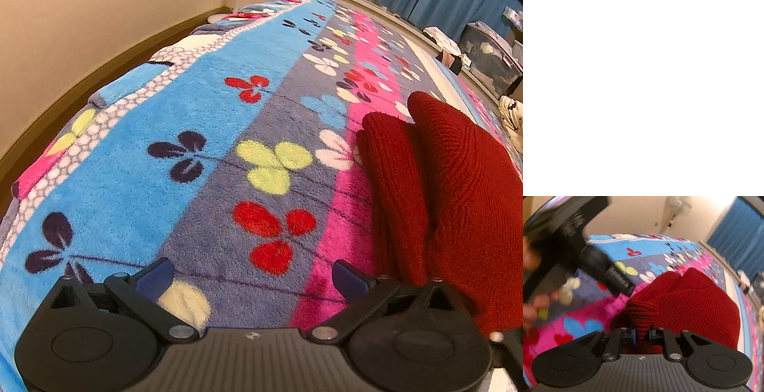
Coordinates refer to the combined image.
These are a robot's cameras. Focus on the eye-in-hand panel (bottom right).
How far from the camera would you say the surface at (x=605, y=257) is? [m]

Depth: 0.108 meters.

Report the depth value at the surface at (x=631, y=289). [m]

About 0.139 meters.

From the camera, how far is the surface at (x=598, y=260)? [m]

The surface at (x=598, y=260) sits about 0.104 meters away.

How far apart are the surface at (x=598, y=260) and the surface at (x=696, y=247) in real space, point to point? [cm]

The distance is about 128.1 centimeters.

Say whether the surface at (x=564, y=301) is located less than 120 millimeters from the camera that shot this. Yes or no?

No.

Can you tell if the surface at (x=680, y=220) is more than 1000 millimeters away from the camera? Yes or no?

Yes.

